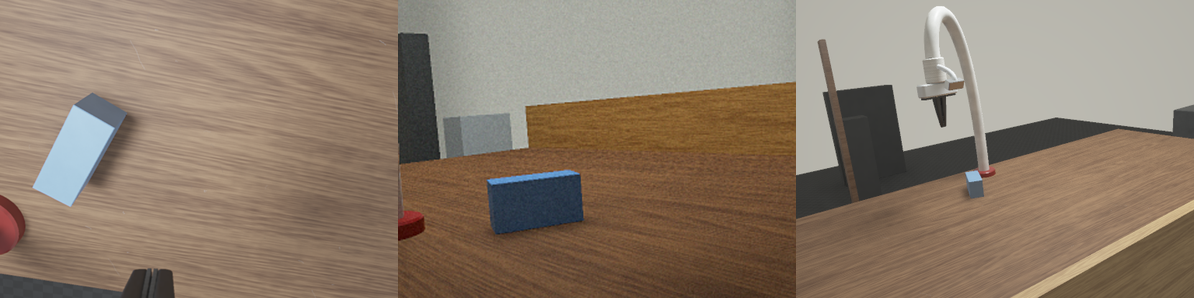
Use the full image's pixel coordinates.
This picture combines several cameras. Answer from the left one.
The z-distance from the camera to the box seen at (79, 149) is 13.3 in.
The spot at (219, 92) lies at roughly 14.8 in from the camera.
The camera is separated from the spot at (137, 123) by 15.3 in.
